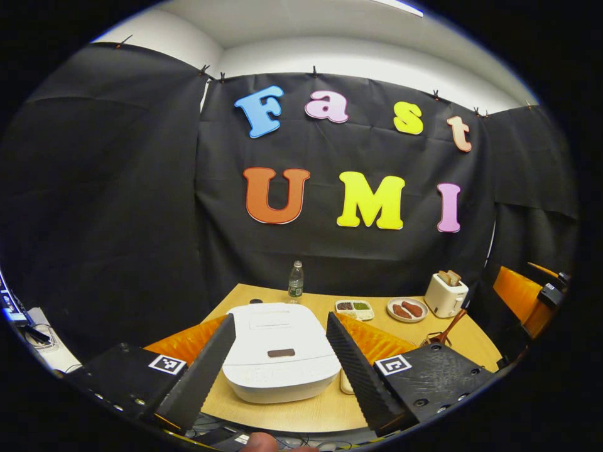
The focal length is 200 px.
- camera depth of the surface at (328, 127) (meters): 0.84
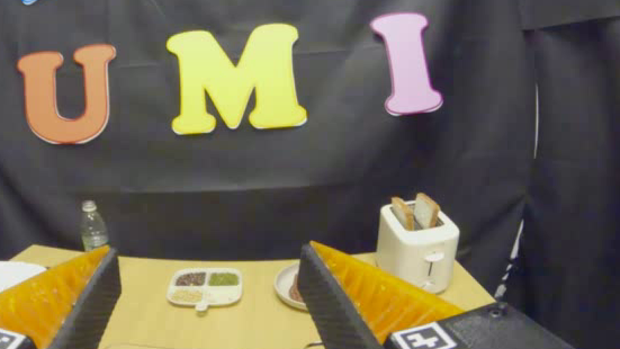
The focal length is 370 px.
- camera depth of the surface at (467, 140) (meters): 1.00
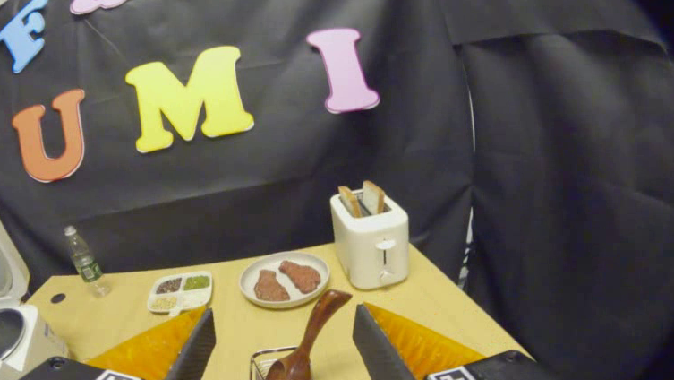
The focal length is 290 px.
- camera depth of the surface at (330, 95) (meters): 0.81
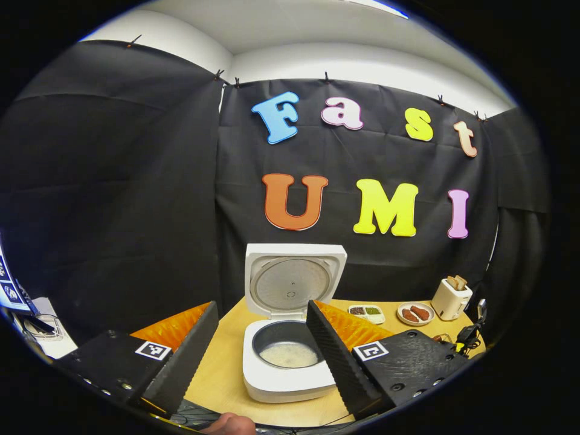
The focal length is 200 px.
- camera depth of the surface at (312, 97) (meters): 0.84
